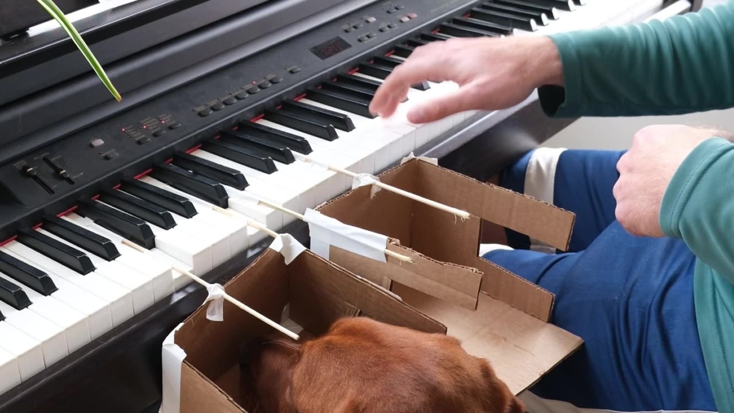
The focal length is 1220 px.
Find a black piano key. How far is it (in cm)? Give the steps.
Pixel: (191, 183)
Edges: (152, 167), (228, 199)
Span in the image = √((228 − 152)² + (199 − 167)²) = 82 px
Real span ≈ 8.3 cm
Depth = focal length × real span / span in the image = 1220 × 8.3 / 82 = 123.5 cm
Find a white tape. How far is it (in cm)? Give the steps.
Pixel: (172, 373)
Edges: (170, 412), (176, 326)
Span in the image = √((176 − 170)² + (412 − 326)²) = 86 px
Real span ≈ 7.6 cm
Depth = focal length × real span / span in the image = 1220 × 7.6 / 86 = 107.8 cm
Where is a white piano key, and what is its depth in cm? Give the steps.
Pixel: (118, 276)
Edges: (42, 228), (153, 300)
Span in the image = √((153 − 42)² + (300 − 228)²) = 132 px
Real span ≈ 12.0 cm
Depth = focal length × real span / span in the image = 1220 × 12.0 / 132 = 110.9 cm
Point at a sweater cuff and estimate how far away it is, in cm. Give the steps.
Pixel: (570, 80)
Edges: (560, 117), (569, 34)
Span in the image = √((569 − 560)² + (117 − 34)²) = 83 px
Real span ≈ 8.9 cm
Depth = focal length × real span / span in the image = 1220 × 8.9 / 83 = 130.8 cm
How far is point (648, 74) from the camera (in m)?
1.30
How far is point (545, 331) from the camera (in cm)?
123.5
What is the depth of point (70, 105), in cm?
121.9
